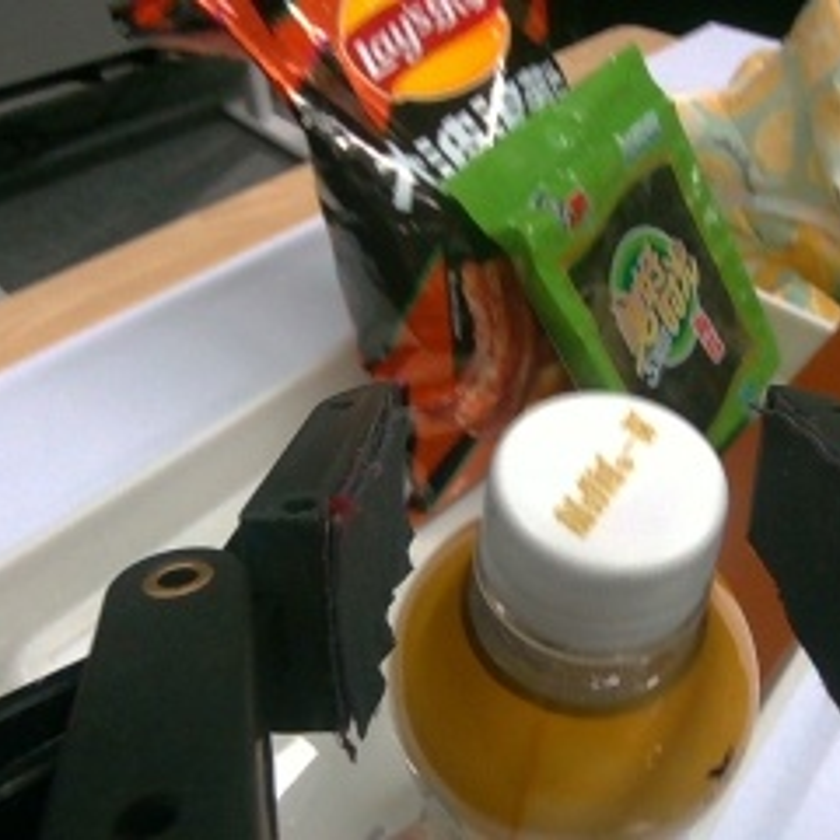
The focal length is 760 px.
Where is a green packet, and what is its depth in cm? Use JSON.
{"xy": [586, 194], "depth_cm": 25.4}
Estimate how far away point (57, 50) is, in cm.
149.8
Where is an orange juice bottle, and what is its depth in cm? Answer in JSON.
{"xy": [600, 502], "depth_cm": 9.0}
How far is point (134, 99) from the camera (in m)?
1.92
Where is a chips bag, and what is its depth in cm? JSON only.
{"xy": [411, 78], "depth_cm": 25.0}
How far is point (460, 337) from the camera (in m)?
0.25
